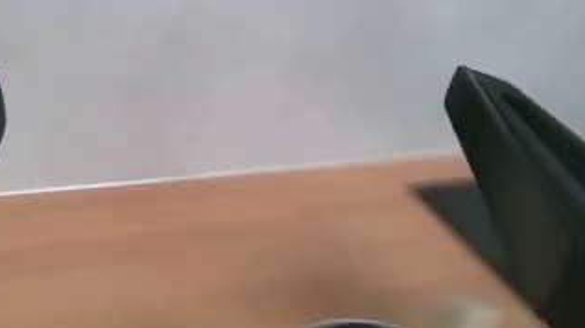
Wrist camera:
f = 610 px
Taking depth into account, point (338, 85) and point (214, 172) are 22.6 cm apart.
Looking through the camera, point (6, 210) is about 72.4 cm away.
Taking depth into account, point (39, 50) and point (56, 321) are 31.0 cm apart.
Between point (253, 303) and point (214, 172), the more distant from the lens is point (214, 172).
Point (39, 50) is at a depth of 66.7 cm.
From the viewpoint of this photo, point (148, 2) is 69.9 cm away.
